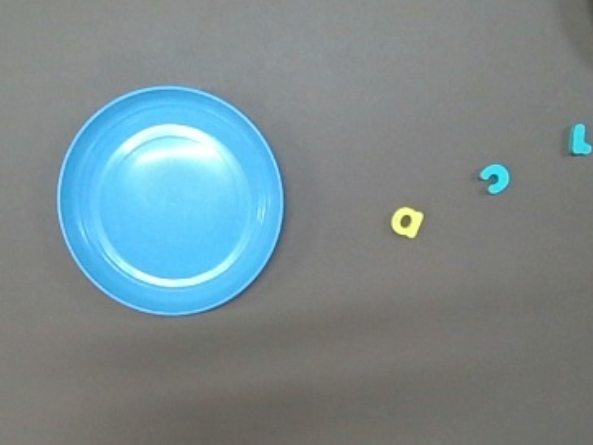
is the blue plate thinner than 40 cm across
Yes
